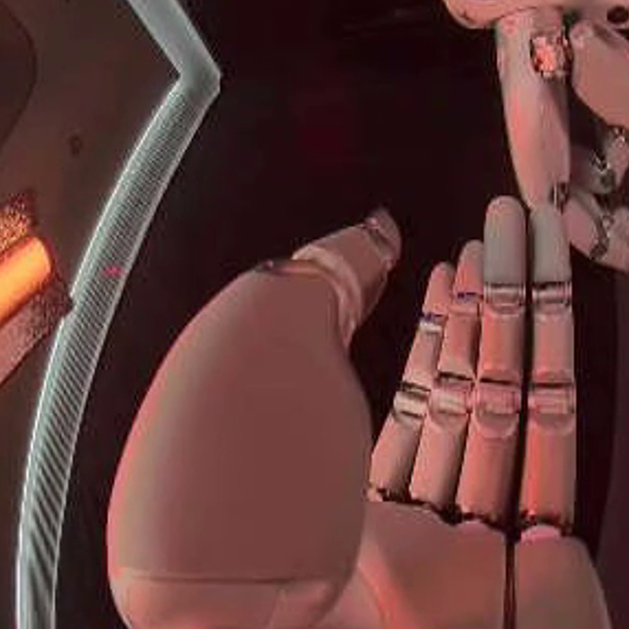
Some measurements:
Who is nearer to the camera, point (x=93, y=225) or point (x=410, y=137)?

Point (x=410, y=137)

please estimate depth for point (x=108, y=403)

46.6 inches

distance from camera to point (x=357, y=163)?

38.1 inches

